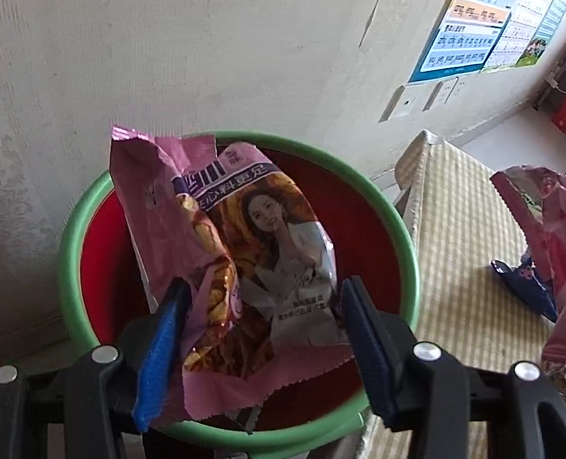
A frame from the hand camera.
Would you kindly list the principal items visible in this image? Snack packet, bin, gripper fingers, checked cloth, wrappers, wall posters, wall sockets
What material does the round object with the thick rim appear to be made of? Plastic
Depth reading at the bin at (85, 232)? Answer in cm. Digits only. 20.5
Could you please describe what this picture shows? A pink snack packet printed with a picture of a woman is held between gripper fingers above a round green-rimmed bin with a red interior, beside a surface covered in checked cloth.
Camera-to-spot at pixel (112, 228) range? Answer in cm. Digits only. 25.0
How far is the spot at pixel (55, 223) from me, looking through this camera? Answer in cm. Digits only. 35.6
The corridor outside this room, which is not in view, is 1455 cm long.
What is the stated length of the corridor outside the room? 1455 cm
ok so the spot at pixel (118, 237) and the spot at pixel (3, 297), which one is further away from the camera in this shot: spot at pixel (3, 297)
